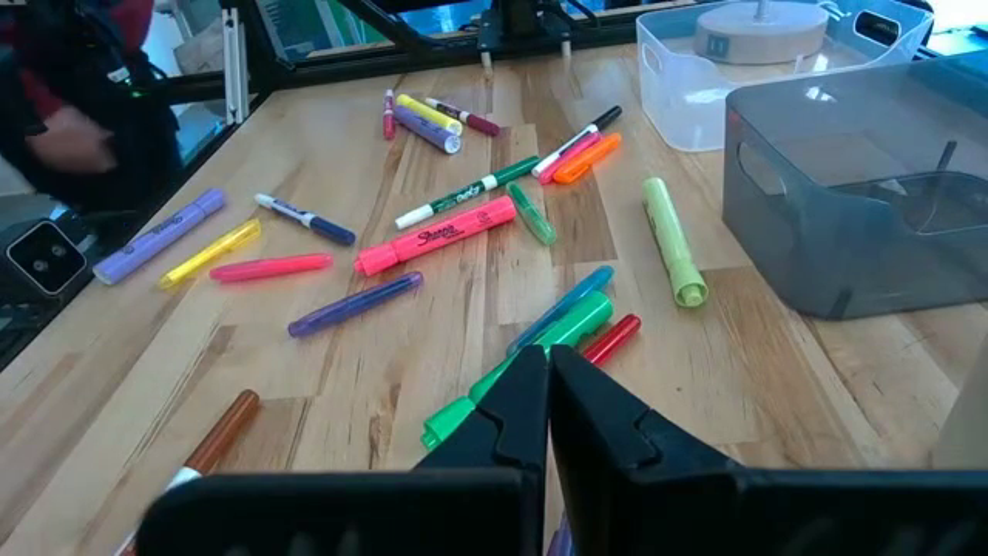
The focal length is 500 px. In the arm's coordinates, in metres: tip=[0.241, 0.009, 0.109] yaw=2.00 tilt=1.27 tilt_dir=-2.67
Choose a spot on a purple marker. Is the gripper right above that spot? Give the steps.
Purple marker: pixel (125, 261)
Where the gripper would land: below the picture
Offset right in the picture ~ -0.321 m
Offset up in the picture ~ 0.233 m
Picture right, in the arm's axes = (cos(yaw), sin(yaw)) = (cos(2.00), sin(2.00)) = (-0.416, 0.909)
Picture up, in the arm's axes = (-sin(yaw), cos(yaw)) = (-0.909, -0.416)
Move = offset right * picture right + offset up * picture up = -0.321 * (-0.416, 0.909) + 0.233 * (-0.909, -0.416) = (-0.078, -0.389) m
Target = tip + move = (0.241, 0.009) + (-0.078, -0.389) = (0.163, -0.380) m
Length of the move = sqrt((-0.078)**2 + (-0.389)**2) = 0.397 m
Lined up (within 0.02 m)? 0.397 >= 0.02, so no
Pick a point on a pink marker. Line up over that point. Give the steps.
Pink marker: pixel (420, 241)
Where the gripper would land: below the picture
Offset right in the picture ~ -0.085 m
Offset up in the picture ~ 0.217 m
Picture right, in the arm's axes = (cos(yaw), sin(yaw)) = (cos(2.00), sin(2.00)) = (-0.416, 0.909)
Picture up, in the arm's axes = (-sin(yaw), cos(yaw)) = (-0.909, -0.416)
Move = offset right * picture right + offset up * picture up = -0.085 * (-0.416, 0.909) + 0.217 * (-0.909, -0.416) = (-0.162, -0.168) m
Target = tip + move = (0.241, 0.009) + (-0.162, -0.168) = (0.079, -0.159) m
Length of the move = sqrt((-0.162)**2 + (-0.168)**2) = 0.233 m
Already lined up (within 0.02 m)? 0.233 >= 0.02, so no
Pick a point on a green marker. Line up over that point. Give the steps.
Green marker: pixel (519, 169)
Where the gripper would land: below the picture
Offset right in the picture ~ -0.014 m
Offset up in the picture ~ 0.314 m
Picture right, in the arm's axes = (cos(yaw), sin(yaw)) = (cos(2.00), sin(2.00)) = (-0.416, 0.909)
Picture up, in the arm's axes = (-sin(yaw), cos(yaw)) = (-0.909, -0.416)
Move = offset right * picture right + offset up * picture up = -0.014 * (-0.416, 0.909) + 0.314 * (-0.909, -0.416) = (-0.280, -0.143) m
Target = tip + move = (0.241, 0.009) + (-0.280, -0.143) = (-0.039, -0.134) m
Length of the move = sqrt((-0.280)**2 + (-0.143)**2) = 0.314 m
Already lined up (within 0.02 m)? 0.314 >= 0.02, so no
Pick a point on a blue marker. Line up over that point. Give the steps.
Blue marker: pixel (311, 221)
Where the gripper would land: below the picture
Offset right in the picture ~ -0.182 m
Offset up in the picture ~ 0.267 m
Picture right, in the arm's axes = (cos(yaw), sin(yaw)) = (cos(2.00), sin(2.00)) = (-0.416, 0.909)
Picture up, in the arm's axes = (-sin(yaw), cos(yaw)) = (-0.909, -0.416)
Move = offset right * picture right + offset up * picture up = -0.182 * (-0.416, 0.909) + 0.267 * (-0.909, -0.416) = (-0.167, -0.277) m
Target = tip + move = (0.241, 0.009) + (-0.167, -0.277) = (0.074, -0.268) m
Length of the move = sqrt((-0.167)**2 + (-0.277)**2) = 0.323 m
Already lined up (within 0.02 m)? 0.323 >= 0.02, so no
